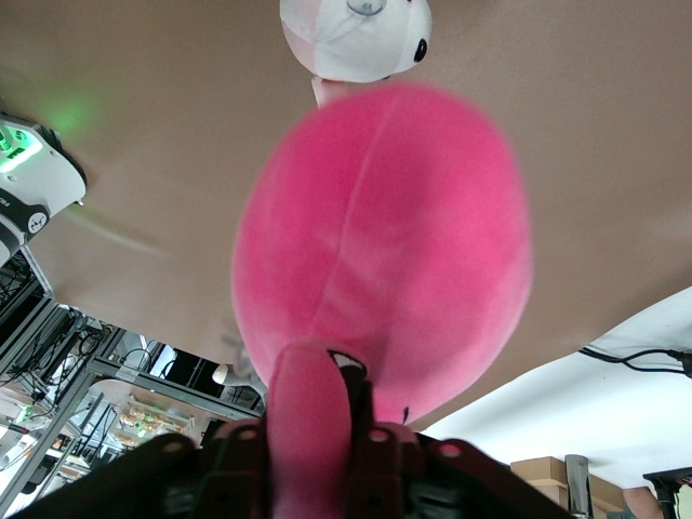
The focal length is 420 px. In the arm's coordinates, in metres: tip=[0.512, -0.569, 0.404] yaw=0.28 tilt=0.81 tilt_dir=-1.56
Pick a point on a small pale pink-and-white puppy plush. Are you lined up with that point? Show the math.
Small pale pink-and-white puppy plush: pixel (357, 31)
Going straight down, the gripper lands at: (443, 31)
Error right in the picture ~ -0.049 m
Error up in the picture ~ 0.050 m
Picture right, in the arm's axes = (cos(yaw), sin(yaw)) = (cos(0.28), sin(0.28)) = (0.961, 0.276)
Picture up, in the arm's axes = (-sin(yaw), cos(yaw)) = (-0.276, 0.961)
Move = error right * picture right + error up * picture up = -0.049 * (0.961, 0.276) + 0.050 * (-0.276, 0.961) = (-0.061, 0.035) m
New position = tip + move = (0.512, -0.569) + (-0.061, 0.035) = (0.451, -0.534) m
Distance to move = sqrt((-0.061)**2 + 0.035**2) = 0.070 m
Lined up (within 0.02 m)? 0.070 >= 0.02, so no
